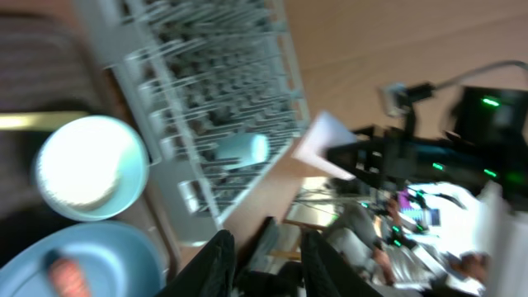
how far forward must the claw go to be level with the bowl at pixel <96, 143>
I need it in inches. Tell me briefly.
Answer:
Close to 9.4 inches.
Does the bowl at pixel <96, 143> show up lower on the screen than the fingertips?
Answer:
No.
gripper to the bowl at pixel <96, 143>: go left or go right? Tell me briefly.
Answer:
The bowl at pixel <96, 143>? left.
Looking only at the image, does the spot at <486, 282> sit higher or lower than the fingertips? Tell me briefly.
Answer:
The spot at <486, 282> is lower in the image.
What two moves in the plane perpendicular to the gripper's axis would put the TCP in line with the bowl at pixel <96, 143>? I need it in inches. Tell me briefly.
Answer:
Shift 8.6 inches to the left and 2.9 inches down.
